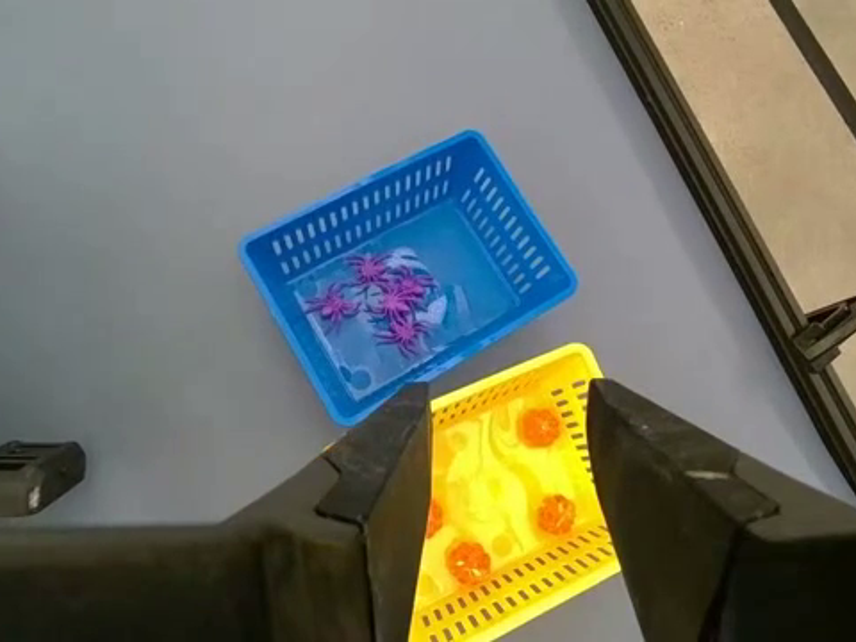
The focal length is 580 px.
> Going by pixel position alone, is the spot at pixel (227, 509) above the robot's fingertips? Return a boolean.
false
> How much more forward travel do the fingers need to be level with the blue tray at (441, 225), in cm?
27.7 cm
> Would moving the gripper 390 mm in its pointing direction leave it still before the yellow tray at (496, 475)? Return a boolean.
false
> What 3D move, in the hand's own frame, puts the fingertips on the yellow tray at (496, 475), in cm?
right 1.7 cm, down 14.9 cm, forward 18.9 cm
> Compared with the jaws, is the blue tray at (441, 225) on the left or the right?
left
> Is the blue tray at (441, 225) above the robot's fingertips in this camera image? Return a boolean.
true
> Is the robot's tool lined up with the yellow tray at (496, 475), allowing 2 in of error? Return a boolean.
false
